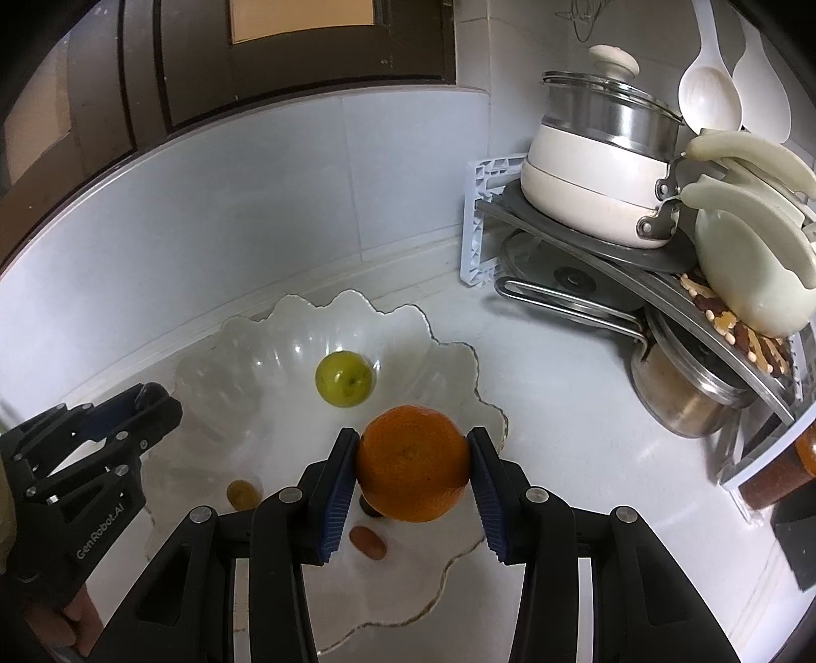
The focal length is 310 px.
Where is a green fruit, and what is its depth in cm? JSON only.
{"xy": [344, 376], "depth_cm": 24.8}
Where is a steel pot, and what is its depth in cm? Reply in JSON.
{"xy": [664, 387], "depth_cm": 22.6}
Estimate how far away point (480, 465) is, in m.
0.10
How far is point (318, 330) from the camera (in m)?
0.28
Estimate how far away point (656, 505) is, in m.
0.19
